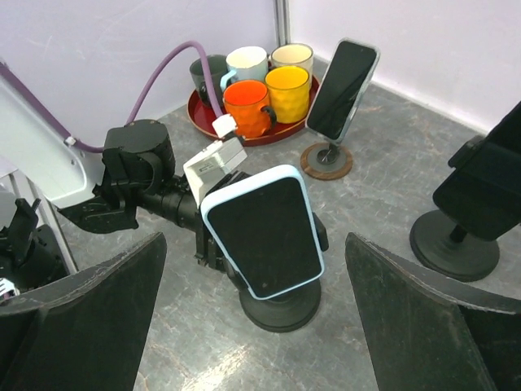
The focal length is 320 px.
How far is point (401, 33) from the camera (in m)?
0.64
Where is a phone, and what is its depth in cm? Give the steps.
Pixel: (352, 67)
Edge pixels: (322, 134), (362, 44)
Size in pixels = √((362 - 322)² + (134 - 44)²) = 98 px
Actual size ≈ 14.4 cm
Distance from the camera = focal length · actual size / size in pixels = 320 · 14.4 / 98 = 47.0 cm
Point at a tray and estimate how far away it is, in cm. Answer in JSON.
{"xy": [201, 116], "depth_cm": 71.5}
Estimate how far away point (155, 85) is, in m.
0.77
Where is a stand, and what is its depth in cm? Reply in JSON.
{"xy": [444, 248], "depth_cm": 43.3}
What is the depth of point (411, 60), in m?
0.66
